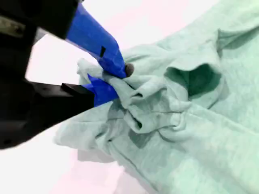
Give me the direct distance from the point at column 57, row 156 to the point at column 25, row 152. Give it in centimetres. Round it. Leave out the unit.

6

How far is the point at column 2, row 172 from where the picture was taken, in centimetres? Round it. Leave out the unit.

23

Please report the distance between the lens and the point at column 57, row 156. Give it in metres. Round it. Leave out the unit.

0.19

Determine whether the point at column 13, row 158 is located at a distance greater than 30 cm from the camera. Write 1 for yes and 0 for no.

0

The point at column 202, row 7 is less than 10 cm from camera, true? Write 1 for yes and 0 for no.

0

